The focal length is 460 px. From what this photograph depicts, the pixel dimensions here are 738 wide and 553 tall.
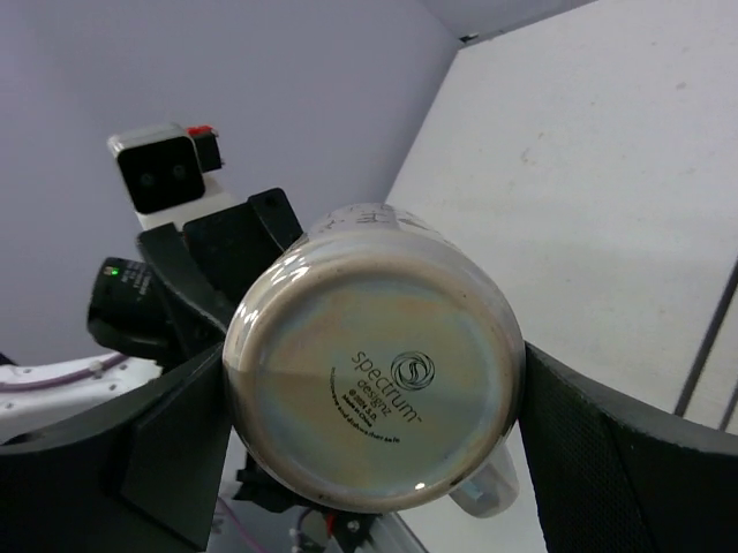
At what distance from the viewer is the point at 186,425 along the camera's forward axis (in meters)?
0.098

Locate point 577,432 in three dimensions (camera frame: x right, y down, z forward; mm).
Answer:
(41, 30, 92)

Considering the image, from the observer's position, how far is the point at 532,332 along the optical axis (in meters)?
0.469

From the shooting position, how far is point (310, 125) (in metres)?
0.782

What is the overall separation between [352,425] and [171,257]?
5.89 inches

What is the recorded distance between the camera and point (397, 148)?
867 millimetres

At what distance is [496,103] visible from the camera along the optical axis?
2.239 ft

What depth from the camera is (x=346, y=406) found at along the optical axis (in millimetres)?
118

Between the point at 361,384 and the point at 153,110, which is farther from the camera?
the point at 153,110

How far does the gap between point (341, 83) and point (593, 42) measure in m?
0.406

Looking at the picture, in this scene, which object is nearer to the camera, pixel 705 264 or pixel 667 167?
pixel 705 264

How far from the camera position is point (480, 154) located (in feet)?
2.176

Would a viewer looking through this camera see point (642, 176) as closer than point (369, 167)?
Yes

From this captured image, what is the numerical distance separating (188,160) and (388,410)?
0.205m

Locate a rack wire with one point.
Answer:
(709, 346)

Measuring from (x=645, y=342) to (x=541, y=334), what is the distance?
0.333 feet

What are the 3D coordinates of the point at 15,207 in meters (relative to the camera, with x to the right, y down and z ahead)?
(-0.498, -0.104, 0.615)

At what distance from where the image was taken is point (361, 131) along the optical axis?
82.7cm
